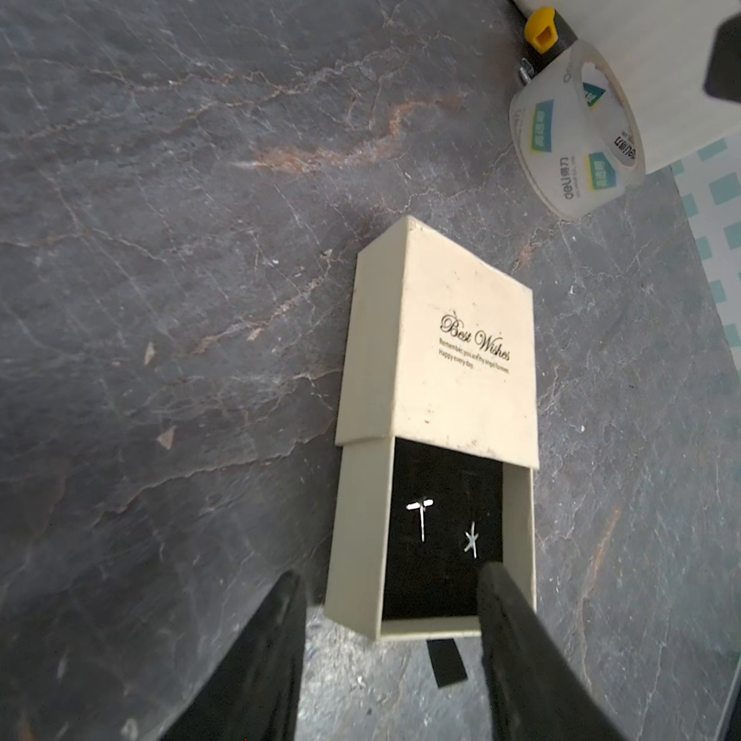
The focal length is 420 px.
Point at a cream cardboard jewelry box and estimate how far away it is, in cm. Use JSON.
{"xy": [441, 387], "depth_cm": 14.6}
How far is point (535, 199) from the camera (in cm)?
29.7
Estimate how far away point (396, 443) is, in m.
0.150
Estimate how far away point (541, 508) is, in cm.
22.4
